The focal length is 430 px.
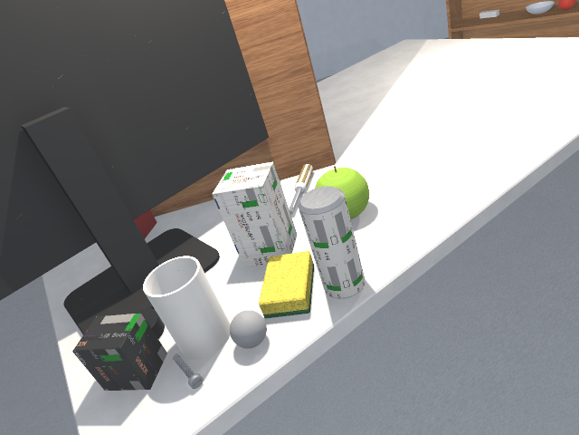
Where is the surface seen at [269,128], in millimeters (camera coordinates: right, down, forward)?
(-37, -163, 776)

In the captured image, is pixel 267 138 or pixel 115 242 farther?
pixel 267 138

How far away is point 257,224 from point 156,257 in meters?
0.22

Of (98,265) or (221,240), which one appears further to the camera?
(98,265)

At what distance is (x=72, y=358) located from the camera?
568mm

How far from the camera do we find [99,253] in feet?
2.60

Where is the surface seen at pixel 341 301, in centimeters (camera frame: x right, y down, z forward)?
(6.3, 10.2, 51.8)

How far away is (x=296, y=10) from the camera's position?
2.225 ft

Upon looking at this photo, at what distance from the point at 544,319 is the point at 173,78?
1225 mm

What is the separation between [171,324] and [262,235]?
17.6cm

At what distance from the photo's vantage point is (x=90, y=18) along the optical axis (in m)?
0.53

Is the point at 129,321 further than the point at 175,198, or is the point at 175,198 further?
the point at 175,198

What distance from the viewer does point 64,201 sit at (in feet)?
1.86

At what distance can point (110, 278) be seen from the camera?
68.8cm

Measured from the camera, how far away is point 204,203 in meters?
0.84

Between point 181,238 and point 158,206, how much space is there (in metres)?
0.14

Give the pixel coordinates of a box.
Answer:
[121, 352]

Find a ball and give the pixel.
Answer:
[248, 329]

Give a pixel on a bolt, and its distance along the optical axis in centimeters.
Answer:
[192, 376], 46.5 centimeters

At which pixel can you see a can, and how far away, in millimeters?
(332, 241), 469 millimeters

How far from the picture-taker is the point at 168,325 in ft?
1.58
